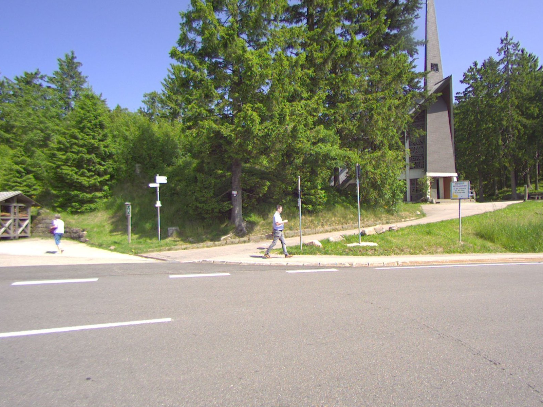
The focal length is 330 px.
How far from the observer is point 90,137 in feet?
80.7

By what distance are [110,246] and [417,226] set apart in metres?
15.0

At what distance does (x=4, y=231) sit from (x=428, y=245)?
23.7 metres

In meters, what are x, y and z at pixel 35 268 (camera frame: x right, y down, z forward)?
(-6.18, 1.65, 8.97)

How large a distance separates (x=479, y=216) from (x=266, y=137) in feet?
44.9

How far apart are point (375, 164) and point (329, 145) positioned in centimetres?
527

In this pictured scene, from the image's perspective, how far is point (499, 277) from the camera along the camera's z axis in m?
7.75

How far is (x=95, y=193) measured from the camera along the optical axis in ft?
74.6

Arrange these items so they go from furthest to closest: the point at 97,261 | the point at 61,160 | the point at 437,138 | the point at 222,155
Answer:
the point at 437,138 > the point at 61,160 > the point at 222,155 > the point at 97,261

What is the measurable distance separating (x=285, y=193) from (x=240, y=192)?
3059 mm

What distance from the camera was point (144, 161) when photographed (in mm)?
24950

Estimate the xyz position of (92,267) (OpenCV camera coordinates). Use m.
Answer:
(-4.84, 1.67, 9.21)

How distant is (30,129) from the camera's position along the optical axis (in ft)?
82.4

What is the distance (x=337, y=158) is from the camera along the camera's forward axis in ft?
65.3

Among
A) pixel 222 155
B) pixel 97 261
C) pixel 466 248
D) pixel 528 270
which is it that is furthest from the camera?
pixel 222 155

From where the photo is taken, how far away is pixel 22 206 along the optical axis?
22.0 m

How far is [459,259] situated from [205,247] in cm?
1020

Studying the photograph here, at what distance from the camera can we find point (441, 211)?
957 inches

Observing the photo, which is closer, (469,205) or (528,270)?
(528,270)

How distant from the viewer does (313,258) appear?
34.7 feet

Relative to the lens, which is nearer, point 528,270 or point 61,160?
point 528,270

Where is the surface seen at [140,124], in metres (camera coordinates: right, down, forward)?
(-9.79, -5.70, 25.45)

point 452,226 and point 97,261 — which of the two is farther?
point 452,226
